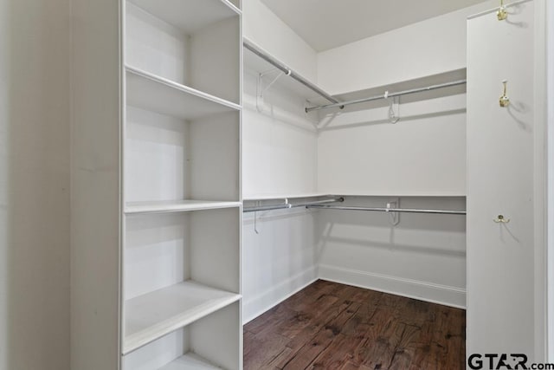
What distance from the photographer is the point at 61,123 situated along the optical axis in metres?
0.99

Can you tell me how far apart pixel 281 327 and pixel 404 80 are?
2412 millimetres

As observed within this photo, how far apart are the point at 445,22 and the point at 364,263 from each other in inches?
94.6

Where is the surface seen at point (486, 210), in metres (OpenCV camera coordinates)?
(1.17, 0.15, 1.53)

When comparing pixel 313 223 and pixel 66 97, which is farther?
pixel 313 223

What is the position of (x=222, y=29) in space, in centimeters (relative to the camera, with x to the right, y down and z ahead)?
(-26, -73, 129)

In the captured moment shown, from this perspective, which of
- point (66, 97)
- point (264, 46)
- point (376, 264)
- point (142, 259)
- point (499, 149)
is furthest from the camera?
point (376, 264)

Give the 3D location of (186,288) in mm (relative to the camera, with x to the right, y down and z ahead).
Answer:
(-433, 493, 1304)

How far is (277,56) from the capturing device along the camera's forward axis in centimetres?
249

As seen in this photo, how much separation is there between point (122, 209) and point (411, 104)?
2.70m

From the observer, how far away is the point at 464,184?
7.89 ft

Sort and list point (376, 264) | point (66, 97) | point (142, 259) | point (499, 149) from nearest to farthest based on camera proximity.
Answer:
1. point (66, 97)
2. point (142, 259)
3. point (499, 149)
4. point (376, 264)

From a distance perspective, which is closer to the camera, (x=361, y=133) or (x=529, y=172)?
(x=529, y=172)

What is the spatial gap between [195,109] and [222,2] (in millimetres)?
464

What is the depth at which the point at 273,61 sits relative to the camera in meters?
2.03

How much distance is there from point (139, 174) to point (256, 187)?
1169 millimetres

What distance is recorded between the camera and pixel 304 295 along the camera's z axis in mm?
2680

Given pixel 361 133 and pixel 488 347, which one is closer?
pixel 488 347

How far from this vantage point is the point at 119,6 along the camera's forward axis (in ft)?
2.66

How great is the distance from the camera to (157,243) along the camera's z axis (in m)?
1.27

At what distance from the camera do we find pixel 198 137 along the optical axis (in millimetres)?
1378

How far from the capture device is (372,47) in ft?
9.23

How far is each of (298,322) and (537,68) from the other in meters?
2.17
